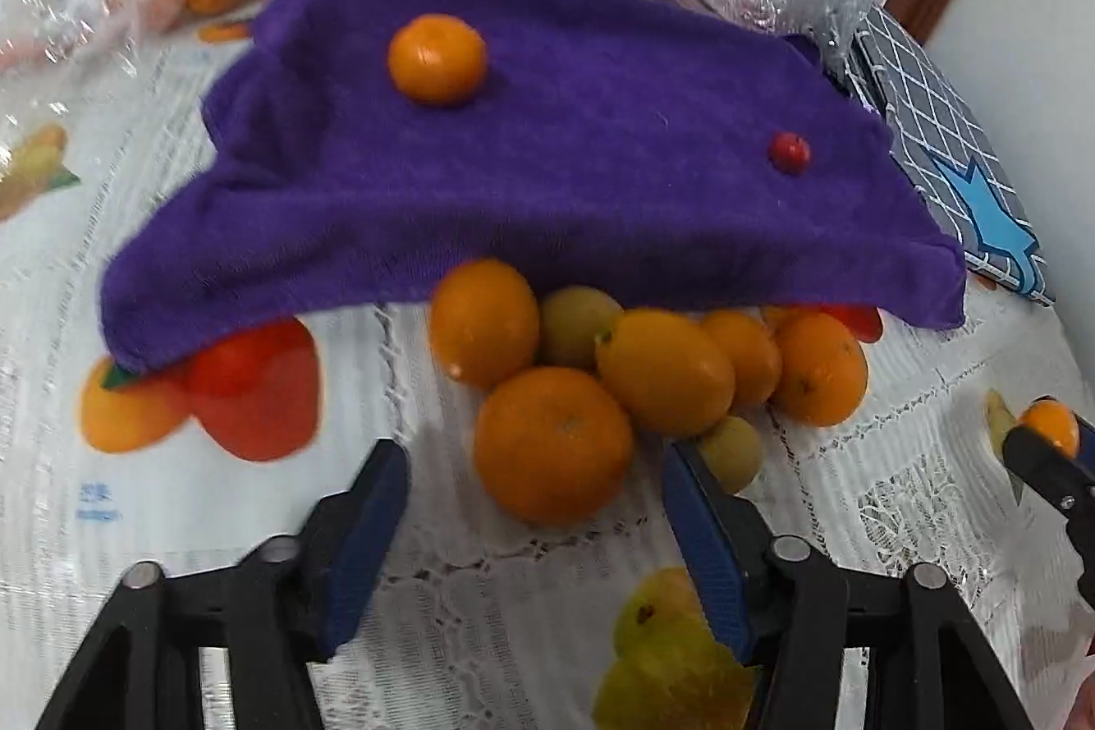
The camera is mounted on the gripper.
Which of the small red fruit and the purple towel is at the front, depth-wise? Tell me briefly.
the purple towel

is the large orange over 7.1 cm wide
No.

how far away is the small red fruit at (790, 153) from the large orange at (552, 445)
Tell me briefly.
My estimate is 21.6 cm.

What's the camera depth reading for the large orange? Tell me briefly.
That's 11.3 cm.

